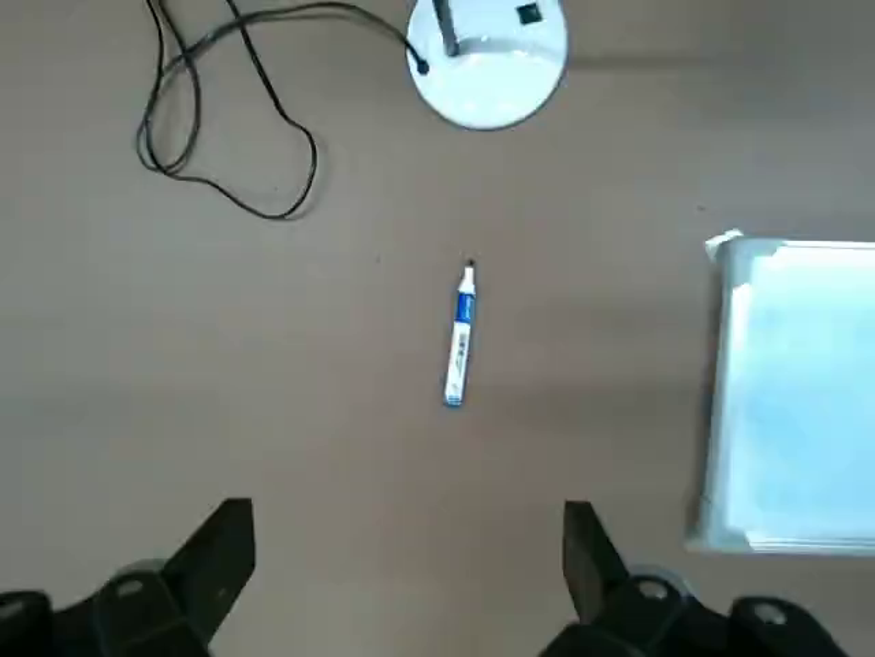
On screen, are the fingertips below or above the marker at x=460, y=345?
below

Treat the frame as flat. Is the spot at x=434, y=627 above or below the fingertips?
below

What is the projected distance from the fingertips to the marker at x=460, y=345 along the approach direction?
approx. 33.9 centimeters

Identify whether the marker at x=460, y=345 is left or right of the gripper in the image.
right

